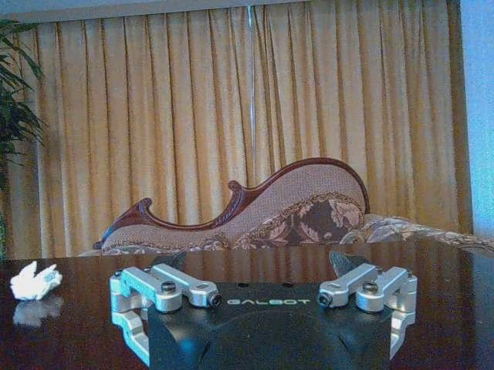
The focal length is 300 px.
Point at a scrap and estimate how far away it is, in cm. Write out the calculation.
Pixel: (35, 281)
Opposite edges: (24, 267), (45, 294)
Span in the image = sqrt((45 - 24)^2 + (294 - 267)^2) = 34 px
Real span ≈ 5.1 cm
Depth = focal length * real span / span in the image = 300 * 5.1 / 34 = 45.0 cm
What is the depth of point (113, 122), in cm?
240.5
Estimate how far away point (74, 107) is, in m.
2.41
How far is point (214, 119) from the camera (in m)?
2.38
